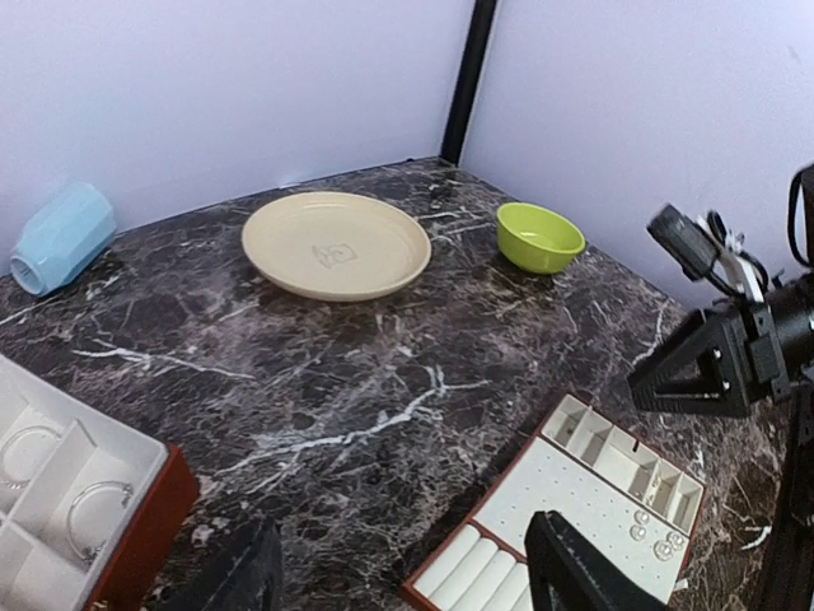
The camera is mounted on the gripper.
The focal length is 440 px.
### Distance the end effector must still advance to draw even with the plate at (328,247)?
39.5 cm.

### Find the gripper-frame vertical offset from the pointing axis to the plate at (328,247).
Down: 4.5 cm.

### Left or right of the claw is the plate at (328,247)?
Left.

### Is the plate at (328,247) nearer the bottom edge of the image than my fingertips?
No.

